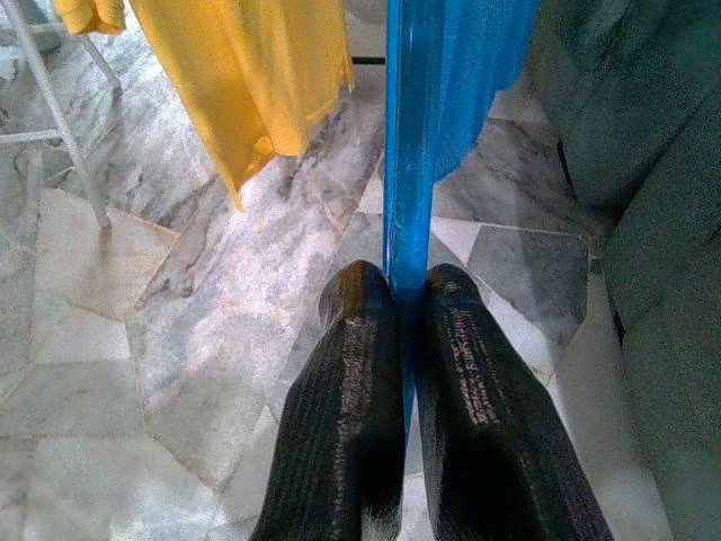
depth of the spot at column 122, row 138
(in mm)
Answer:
1012 mm
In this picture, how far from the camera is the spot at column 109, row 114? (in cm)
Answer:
104.4 cm
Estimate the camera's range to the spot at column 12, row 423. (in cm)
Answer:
74.8 cm
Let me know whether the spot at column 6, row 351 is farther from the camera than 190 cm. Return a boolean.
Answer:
false
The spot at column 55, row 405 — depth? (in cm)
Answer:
76.0 cm
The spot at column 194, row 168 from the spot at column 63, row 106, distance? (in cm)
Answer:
38.2 cm
